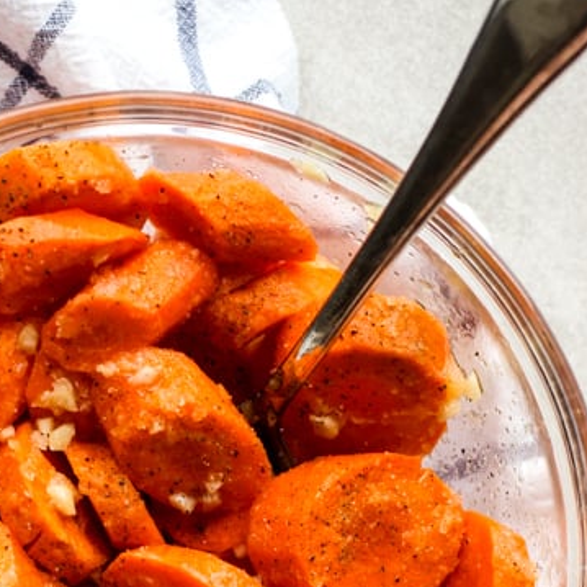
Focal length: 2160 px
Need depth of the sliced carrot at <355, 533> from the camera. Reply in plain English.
That's 44.8 centimetres.
